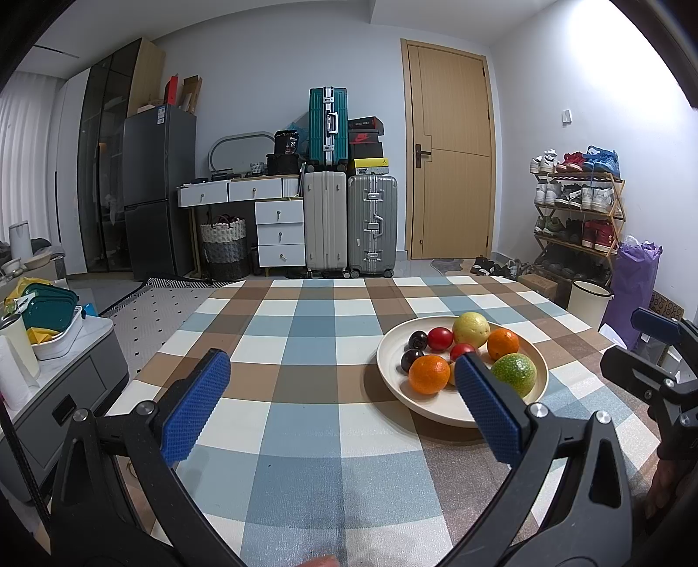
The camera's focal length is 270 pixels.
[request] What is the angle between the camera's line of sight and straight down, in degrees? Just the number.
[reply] 71
